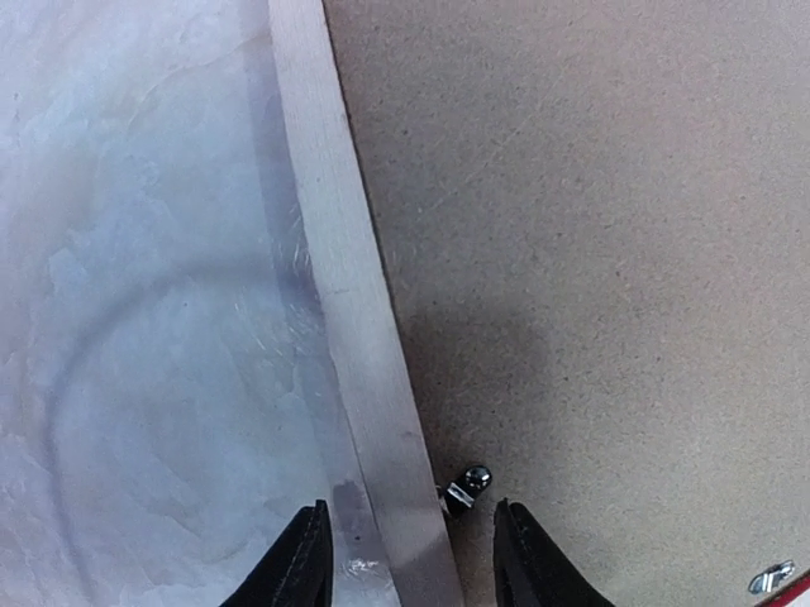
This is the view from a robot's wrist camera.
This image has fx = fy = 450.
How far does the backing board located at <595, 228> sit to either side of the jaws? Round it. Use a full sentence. To line the gripper up with the backing board located at <595, 228>, it needs to move 5 cm to the right.
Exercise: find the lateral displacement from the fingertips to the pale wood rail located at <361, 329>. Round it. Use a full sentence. The TCP must translate sideways to align with the pale wood rail located at <361, 329>, by 1 cm to the left.
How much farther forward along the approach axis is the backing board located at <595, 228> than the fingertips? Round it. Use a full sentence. Counting only the direction the gripper points, the backing board located at <595, 228> is ahead of the jaw tips by 4 cm.
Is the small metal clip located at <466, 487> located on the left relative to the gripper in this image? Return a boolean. False
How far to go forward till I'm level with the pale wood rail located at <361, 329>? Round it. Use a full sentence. The along-axis distance from the fingertips to the pale wood rail located at <361, 329> works out to 2 cm.
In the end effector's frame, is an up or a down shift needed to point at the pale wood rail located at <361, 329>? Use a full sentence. For pointing at the pale wood rail located at <361, 329>, the required vertical shift in gripper coordinates is up.
